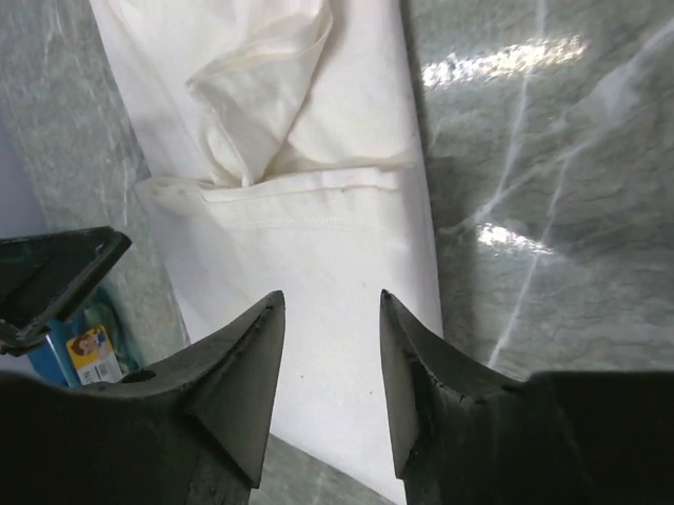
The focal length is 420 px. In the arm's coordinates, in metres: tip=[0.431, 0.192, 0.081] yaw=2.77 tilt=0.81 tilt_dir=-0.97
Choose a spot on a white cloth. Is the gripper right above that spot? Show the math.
White cloth: pixel (270, 107)
Spot straight below the gripper: (407, 254)
Offset right in the image ≈ -0.082 m
Offset up in the image ≈ 0.056 m
Image right, in the arm's axes = (cos(yaw), sin(yaw)) = (cos(2.77), sin(2.77)) = (-0.932, 0.363)
Image up, in the arm's axes = (-sin(yaw), cos(yaw)) = (-0.363, -0.932)
Move = offset right × image right + offset up × image up = -0.082 × (-0.932, 0.363) + 0.056 × (-0.363, -0.932) = (0.056, -0.082) m
Target = tip + move = (0.431, 0.192) + (0.056, -0.082) = (0.487, 0.110) m
Length of the move = √(0.056² + (-0.082)²) = 0.099 m
Lined up (within 0.02 m)? 0.099 ≥ 0.02, so no
